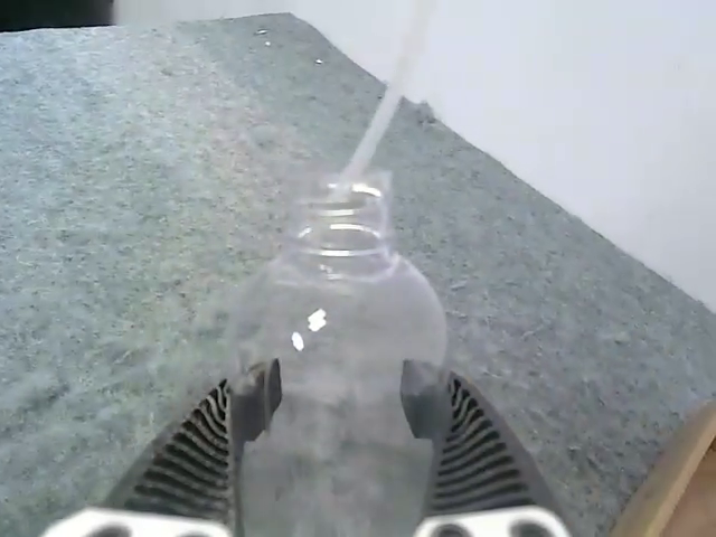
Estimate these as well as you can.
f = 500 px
The depth of the spot at 593,102 is 44.4 cm.
The spot at 133,519 and the spot at 471,405 differ in depth, and the closer of them is the spot at 133,519.
The spot at 210,430 sits 9.8 cm from the camera.
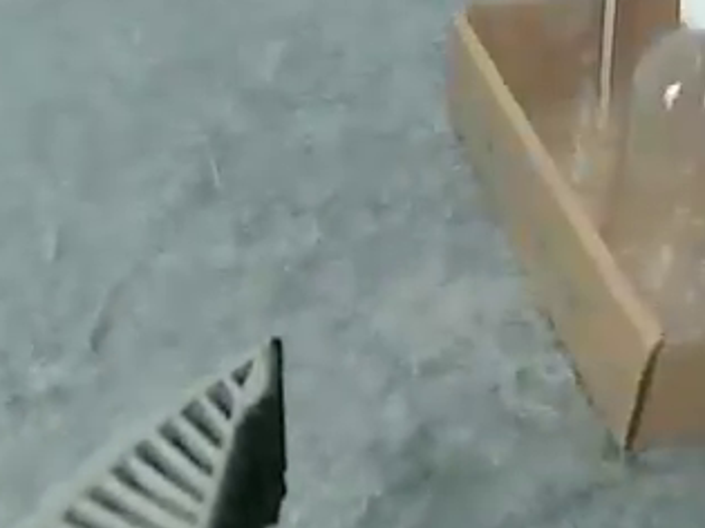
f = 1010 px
The depth of the cardboard box at pixel 576,262 is 28.6 cm.
The spot at 341,459 and the spot at 471,231 differ in depth, and the closer of them is the spot at 341,459.
The spot at 480,195 sits 36.9 cm from the camera.
